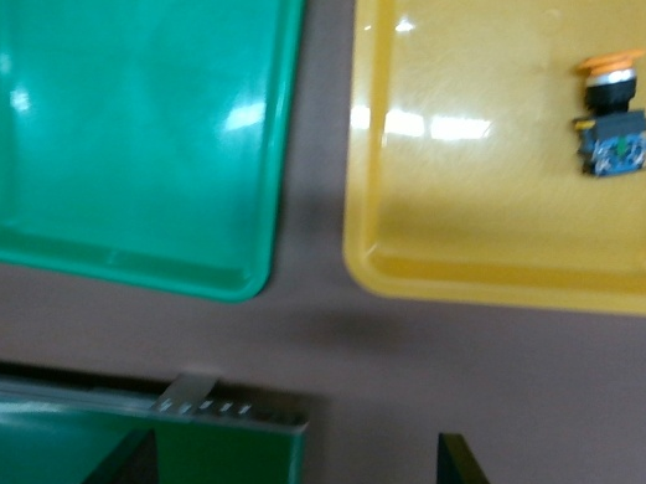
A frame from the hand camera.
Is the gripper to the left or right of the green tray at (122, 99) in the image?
right

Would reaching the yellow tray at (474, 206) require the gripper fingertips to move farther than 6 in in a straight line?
yes

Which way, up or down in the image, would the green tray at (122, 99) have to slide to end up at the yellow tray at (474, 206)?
down

